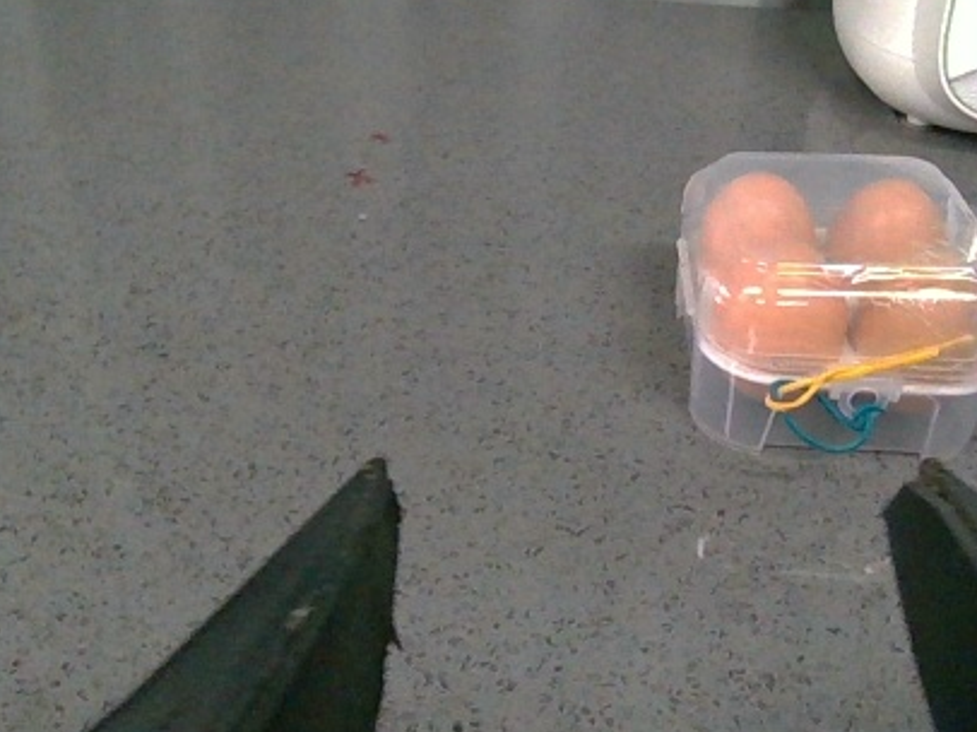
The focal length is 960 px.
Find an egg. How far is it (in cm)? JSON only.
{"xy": [889, 222], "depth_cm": 33.1}
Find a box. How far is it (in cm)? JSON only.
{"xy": [848, 290], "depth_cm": 29.1}
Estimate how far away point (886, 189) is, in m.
0.34
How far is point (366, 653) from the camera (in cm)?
8.7
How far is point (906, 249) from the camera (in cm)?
32.5
